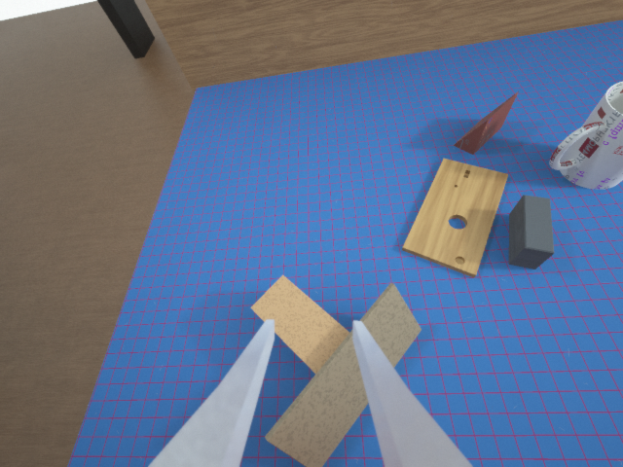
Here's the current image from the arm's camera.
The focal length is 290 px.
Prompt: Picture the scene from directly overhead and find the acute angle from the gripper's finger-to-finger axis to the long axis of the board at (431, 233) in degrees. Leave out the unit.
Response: 61

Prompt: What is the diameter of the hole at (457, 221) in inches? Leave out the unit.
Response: 1

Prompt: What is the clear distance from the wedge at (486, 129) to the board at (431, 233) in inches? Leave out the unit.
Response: 1

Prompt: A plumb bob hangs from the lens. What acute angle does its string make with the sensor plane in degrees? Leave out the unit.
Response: 57

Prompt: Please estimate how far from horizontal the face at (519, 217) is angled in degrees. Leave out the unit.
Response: 89

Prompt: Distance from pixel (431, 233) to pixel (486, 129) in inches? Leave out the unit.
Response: 7

